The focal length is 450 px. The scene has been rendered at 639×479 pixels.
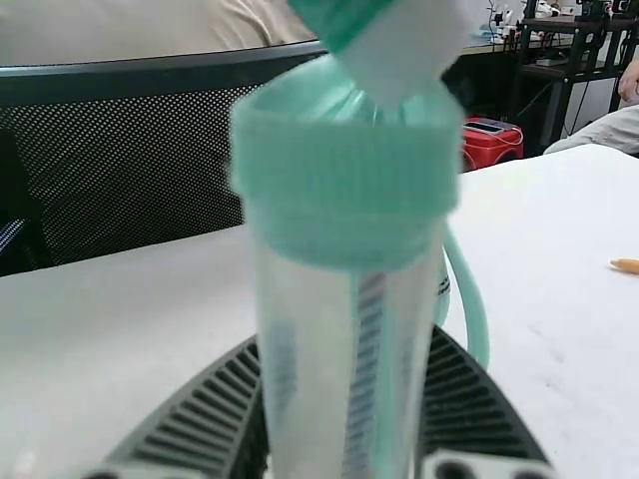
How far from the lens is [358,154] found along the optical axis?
0.10 meters

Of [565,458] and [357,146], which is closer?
[357,146]

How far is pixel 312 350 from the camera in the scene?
0.13 meters

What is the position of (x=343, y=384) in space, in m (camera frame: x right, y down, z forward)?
(0.007, 0.042, 0.131)

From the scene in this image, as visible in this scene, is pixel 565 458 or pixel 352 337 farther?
pixel 565 458

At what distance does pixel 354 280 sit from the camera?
11.8 cm

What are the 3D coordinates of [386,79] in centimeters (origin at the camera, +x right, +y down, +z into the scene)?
(1.6, -4.0, 11.1)

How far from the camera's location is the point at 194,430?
11.9 cm

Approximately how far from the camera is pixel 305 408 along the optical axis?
0.14 m

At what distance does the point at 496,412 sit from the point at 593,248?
13.96 inches

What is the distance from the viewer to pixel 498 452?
111mm

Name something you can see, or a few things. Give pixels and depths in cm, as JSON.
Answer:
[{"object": "pouch", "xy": [344, 200], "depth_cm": 10.8}, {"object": "glue stick", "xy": [399, 45], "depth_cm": 10.6}]

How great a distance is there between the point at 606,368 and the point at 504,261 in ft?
0.43

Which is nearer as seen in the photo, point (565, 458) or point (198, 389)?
point (198, 389)

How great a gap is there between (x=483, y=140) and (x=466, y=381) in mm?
1772

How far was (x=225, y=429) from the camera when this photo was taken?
4.73 inches

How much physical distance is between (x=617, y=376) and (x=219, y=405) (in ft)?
0.87

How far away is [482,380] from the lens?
0.14 meters
